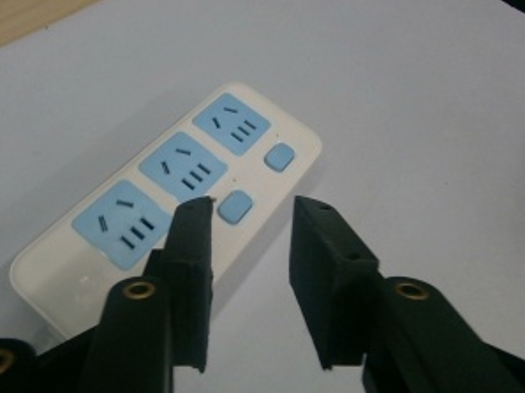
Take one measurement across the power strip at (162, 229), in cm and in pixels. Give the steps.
Real size ≈ 16.3 cm
Edges: (50, 323), (295, 119)
Size in pixels = sqrt((295 - 50)^2 + (323 - 119)^2) = 319 px
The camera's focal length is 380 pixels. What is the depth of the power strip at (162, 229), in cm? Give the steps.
Distance from the camera = focal length * real size / size in pixels = 380 * 16.3 / 319 = 19.4 cm
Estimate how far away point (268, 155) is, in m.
0.204
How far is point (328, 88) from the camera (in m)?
0.286
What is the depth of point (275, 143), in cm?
21.1
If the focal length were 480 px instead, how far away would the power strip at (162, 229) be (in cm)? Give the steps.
Distance from the camera = focal length * real size / size in pixels = 480 * 16.3 / 319 = 24.5 cm
